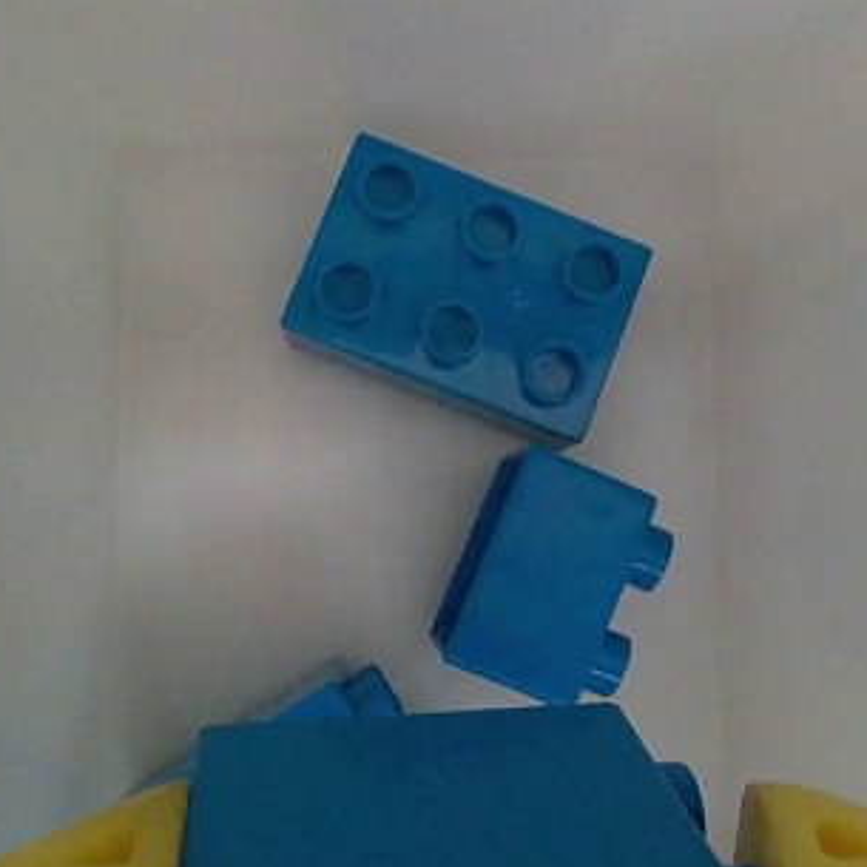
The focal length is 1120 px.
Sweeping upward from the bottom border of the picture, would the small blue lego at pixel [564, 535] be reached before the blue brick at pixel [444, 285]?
yes

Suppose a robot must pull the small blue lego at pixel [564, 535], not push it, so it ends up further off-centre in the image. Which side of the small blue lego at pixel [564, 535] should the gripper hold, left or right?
right

